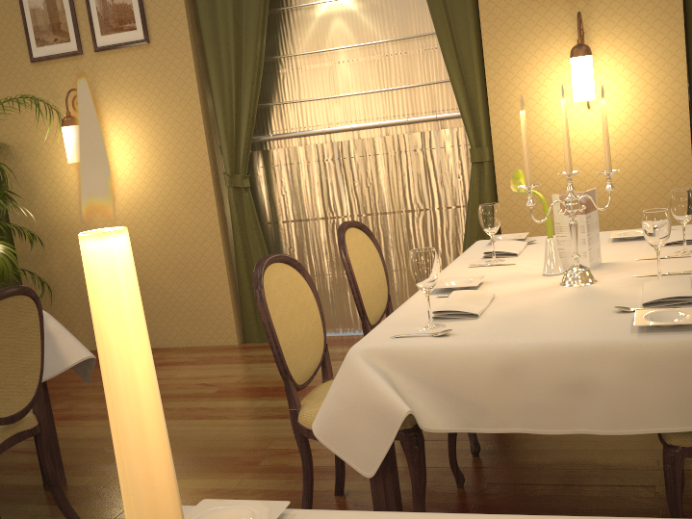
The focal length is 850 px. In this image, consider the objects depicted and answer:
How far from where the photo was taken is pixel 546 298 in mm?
2605

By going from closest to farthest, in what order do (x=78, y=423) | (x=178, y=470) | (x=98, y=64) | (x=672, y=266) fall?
(x=672, y=266) < (x=178, y=470) < (x=78, y=423) < (x=98, y=64)

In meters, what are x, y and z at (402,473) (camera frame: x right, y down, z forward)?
(0.22, 0.83, 3.31)

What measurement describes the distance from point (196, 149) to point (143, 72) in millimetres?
602

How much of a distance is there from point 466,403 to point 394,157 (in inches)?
128

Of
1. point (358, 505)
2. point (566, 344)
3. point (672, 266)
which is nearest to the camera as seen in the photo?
point (566, 344)

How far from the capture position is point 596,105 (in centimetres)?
467

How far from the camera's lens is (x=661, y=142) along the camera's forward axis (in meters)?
4.59

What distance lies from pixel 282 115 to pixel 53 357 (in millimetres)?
2575

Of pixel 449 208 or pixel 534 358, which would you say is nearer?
pixel 534 358

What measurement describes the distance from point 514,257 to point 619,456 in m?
0.86

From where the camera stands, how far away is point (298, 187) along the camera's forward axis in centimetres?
558

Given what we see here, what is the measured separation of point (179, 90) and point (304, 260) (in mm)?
1345

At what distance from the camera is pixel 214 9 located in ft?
17.6

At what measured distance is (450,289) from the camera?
2.93 m

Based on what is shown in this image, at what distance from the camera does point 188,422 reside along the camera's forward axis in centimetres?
429

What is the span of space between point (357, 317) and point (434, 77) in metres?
1.61

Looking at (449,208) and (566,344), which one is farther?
(449,208)

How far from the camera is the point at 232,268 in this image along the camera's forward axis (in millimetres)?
5747

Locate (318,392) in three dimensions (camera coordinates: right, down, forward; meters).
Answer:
(-0.09, 0.45, 2.89)

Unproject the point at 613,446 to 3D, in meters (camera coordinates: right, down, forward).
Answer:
(1.05, 0.73, 3.28)

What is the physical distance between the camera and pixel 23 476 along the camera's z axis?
3864 millimetres
